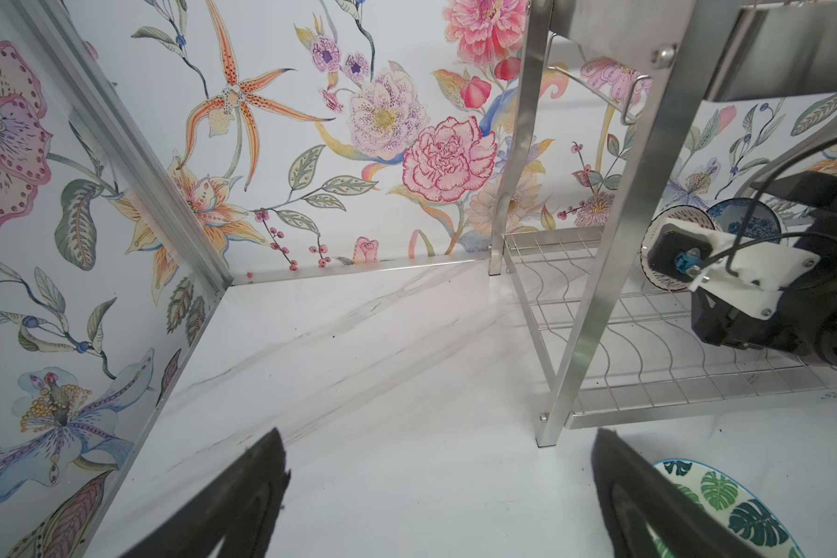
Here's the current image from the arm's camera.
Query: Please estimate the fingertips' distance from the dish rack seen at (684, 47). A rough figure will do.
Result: 167 mm
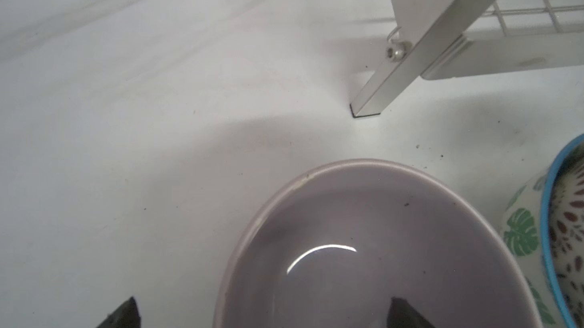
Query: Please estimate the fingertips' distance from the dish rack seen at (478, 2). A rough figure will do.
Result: 135 mm
